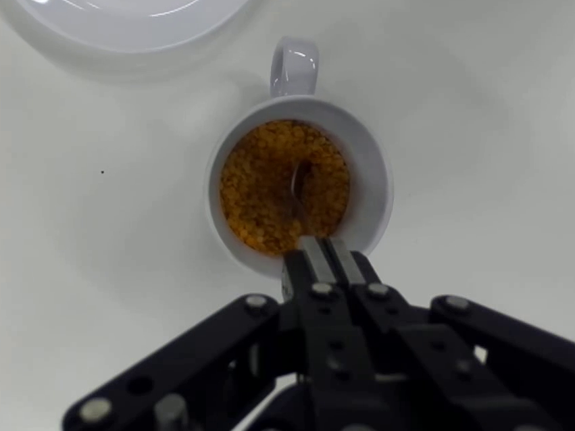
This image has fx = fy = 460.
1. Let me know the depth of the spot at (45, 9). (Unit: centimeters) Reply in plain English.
The z-distance from the camera to the spot at (45, 9) is 26.9 cm.
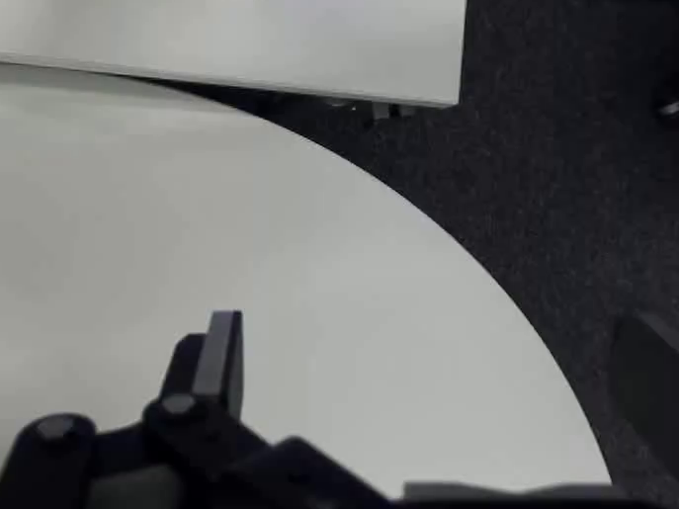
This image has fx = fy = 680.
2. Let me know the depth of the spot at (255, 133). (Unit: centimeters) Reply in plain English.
The z-distance from the camera to the spot at (255, 133) is 56.3 cm.
